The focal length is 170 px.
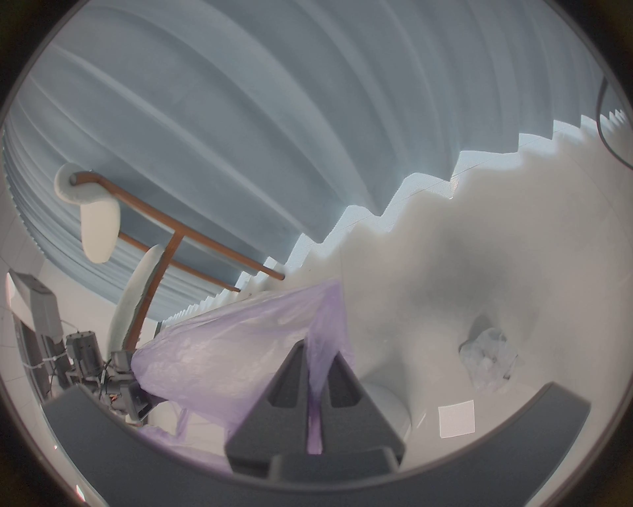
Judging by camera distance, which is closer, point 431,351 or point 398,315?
point 431,351

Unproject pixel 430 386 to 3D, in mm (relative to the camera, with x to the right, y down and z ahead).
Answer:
(201, 230, 217)

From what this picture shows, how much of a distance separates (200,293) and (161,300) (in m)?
0.664

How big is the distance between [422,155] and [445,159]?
0.198 ft

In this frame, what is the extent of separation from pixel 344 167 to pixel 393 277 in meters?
0.273

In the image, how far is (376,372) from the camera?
11.15 inches

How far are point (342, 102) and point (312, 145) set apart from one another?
11.2 centimetres

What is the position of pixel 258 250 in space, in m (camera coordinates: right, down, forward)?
(-0.199, -0.015, 0.581)

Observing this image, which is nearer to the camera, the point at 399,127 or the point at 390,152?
the point at 399,127

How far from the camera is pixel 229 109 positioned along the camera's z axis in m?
0.258

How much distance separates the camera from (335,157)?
35.3cm

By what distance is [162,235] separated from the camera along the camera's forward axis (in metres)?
0.519

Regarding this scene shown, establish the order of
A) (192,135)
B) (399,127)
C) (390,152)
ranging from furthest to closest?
1. (390,152)
2. (399,127)
3. (192,135)

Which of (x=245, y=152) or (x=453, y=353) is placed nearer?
(x=453, y=353)

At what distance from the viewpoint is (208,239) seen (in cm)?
46.2

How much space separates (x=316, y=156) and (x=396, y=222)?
25.7cm

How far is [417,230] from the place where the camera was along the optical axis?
1.174ft

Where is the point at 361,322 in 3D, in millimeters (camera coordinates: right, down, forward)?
(102, 151, 355)

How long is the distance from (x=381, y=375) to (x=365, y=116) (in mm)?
527

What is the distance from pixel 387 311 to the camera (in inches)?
13.00

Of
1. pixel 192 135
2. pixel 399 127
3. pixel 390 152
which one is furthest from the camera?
pixel 390 152

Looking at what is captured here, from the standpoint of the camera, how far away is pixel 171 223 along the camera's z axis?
1.263 feet

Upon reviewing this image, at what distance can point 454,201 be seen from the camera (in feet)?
1.070
